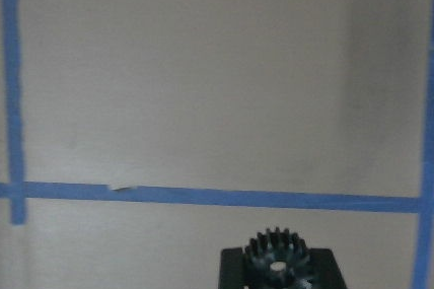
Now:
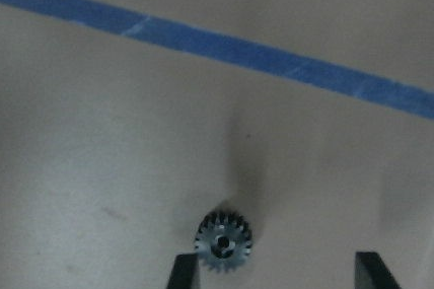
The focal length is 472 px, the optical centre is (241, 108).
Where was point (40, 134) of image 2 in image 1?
out of view
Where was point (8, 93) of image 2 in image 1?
out of view
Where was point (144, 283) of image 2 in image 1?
out of view
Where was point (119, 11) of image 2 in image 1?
out of view
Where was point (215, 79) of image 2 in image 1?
out of view
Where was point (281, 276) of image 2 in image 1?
out of view
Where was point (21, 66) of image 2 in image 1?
out of view
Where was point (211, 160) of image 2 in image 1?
out of view
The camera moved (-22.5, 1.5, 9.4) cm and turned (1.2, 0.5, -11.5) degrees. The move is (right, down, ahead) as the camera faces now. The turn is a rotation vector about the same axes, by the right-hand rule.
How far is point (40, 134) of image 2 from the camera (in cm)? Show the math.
In image 1: out of view, so can't triangulate
Depth ≈ 18.9 cm
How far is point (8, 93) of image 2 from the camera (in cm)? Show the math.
In image 1: out of view, so can't triangulate
Depth ≈ 18.7 cm
